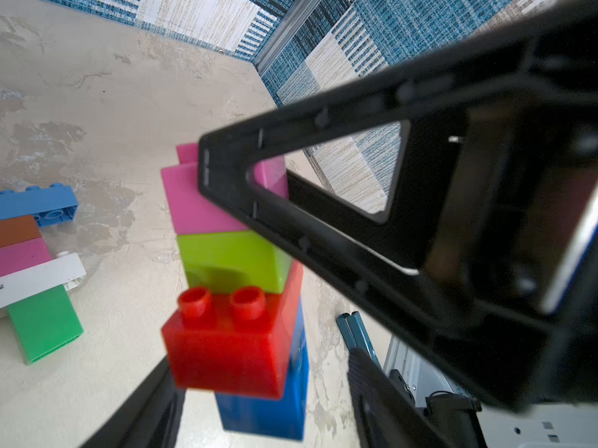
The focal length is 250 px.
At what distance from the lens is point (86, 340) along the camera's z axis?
0.621 feet

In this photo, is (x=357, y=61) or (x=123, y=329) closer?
(x=123, y=329)

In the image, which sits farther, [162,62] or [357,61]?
[357,61]

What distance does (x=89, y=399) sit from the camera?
17.9 centimetres

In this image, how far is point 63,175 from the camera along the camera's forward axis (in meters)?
0.218

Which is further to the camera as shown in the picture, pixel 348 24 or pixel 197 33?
pixel 348 24

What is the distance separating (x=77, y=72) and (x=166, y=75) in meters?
0.134

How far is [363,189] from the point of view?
65.0 cm

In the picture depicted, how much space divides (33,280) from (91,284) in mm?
51

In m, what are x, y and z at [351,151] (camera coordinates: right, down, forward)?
(0.126, -0.169, 0.638)

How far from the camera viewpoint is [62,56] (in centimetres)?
26.5

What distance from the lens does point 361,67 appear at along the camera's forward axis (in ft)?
1.947

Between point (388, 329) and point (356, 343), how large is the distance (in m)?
0.412

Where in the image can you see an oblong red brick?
[230, 340]

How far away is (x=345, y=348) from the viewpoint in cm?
43.8

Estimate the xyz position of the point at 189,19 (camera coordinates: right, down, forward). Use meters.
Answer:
(-0.210, -0.367, 0.449)

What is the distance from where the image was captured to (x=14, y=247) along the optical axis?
15.4cm

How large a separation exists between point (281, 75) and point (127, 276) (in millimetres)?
633
